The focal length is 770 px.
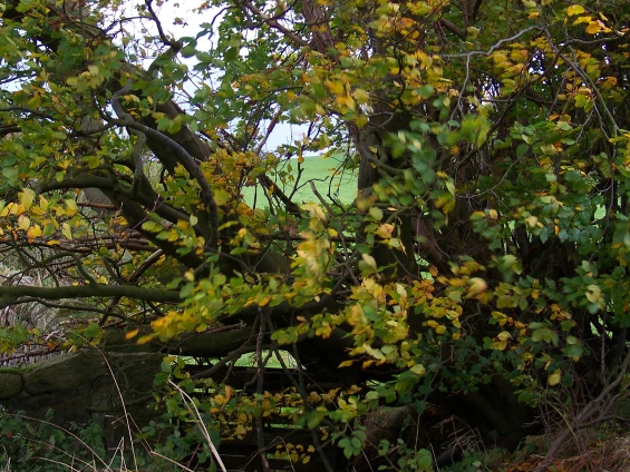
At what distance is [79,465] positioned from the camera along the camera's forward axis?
4.91 metres

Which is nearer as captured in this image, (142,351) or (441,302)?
(441,302)

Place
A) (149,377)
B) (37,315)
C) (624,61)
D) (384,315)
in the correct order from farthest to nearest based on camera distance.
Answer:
(37,315), (149,377), (624,61), (384,315)

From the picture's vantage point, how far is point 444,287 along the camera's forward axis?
4724 millimetres

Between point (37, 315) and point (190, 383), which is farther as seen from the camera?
point (37, 315)

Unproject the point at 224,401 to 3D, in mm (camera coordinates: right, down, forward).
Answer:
(-528, 968, 4464)

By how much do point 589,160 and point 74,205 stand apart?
2.75 m

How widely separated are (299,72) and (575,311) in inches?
106

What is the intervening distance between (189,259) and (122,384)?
1478mm

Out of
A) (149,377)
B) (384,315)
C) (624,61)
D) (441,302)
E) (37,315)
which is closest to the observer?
(384,315)

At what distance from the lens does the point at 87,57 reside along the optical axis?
397 cm

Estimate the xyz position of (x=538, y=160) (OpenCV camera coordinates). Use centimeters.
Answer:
(116, -39, 406)

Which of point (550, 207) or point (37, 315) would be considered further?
point (37, 315)

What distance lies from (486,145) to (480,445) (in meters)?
2.45

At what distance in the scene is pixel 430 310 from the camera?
4.04 metres

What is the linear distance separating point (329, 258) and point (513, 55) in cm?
154

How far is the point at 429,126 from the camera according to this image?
316 centimetres

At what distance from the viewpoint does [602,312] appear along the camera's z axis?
16.6 feet

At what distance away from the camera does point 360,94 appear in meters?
3.07

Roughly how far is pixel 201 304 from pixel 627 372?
113 inches

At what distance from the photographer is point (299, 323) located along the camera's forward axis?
4773 mm

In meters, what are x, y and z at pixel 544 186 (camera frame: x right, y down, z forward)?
(1.24, -0.27, 4.20)

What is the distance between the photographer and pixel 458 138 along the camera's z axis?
3027 millimetres
